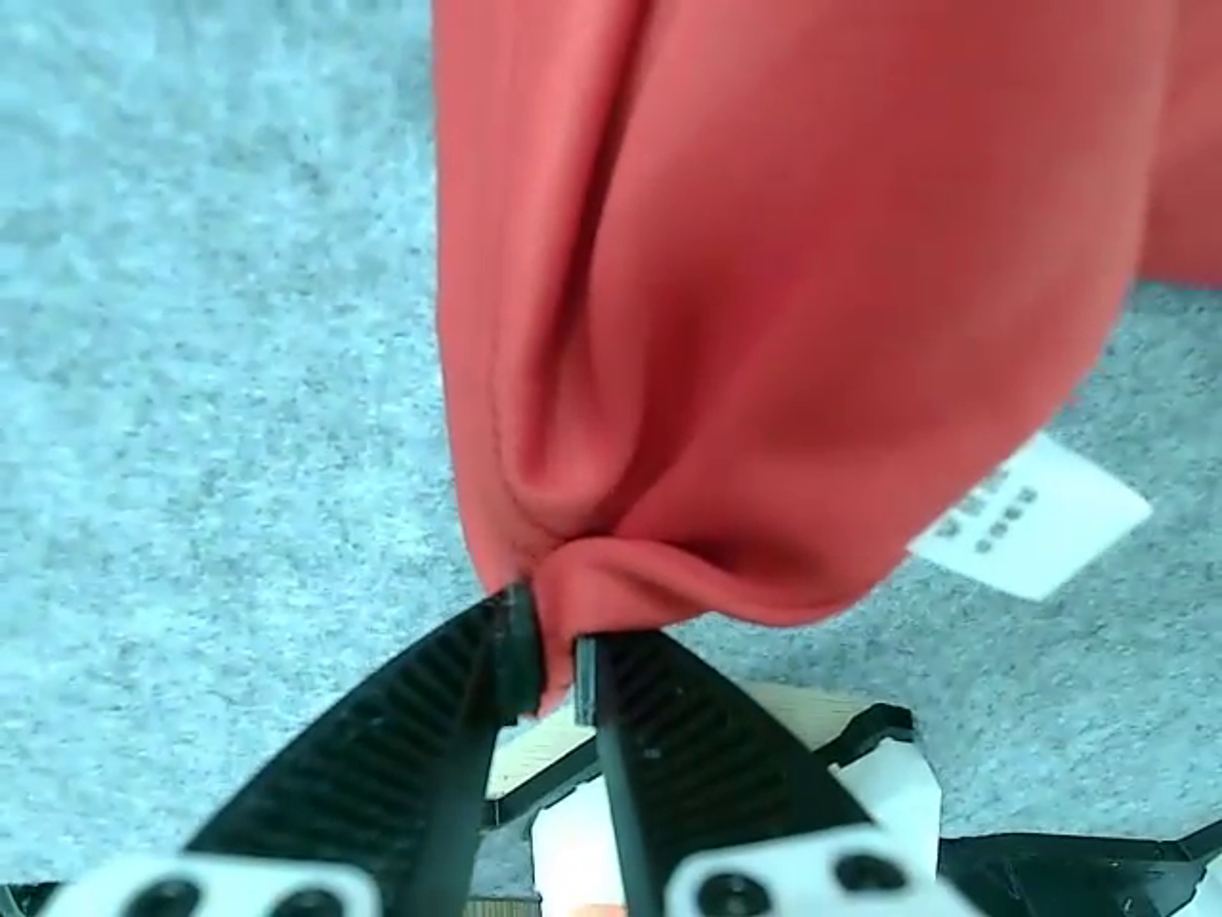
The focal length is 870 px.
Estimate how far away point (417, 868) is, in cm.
7.8
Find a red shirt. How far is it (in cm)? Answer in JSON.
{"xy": [802, 287], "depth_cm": 12.0}
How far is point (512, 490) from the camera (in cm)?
13.0
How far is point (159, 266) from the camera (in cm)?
12.2
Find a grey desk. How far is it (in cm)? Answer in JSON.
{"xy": [193, 383], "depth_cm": 13.3}
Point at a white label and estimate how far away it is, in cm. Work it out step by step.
Location: (1032, 518)
Edge pixels: (974, 579), (1100, 468)
Apparent size = √((1100 - 974)² + (579 - 468)²) = 168 px
Physical size ≈ 3.3 cm
Distance from the camera = focal length · physical size / apparent size = 870 · 3.3 / 168 = 17.1 cm
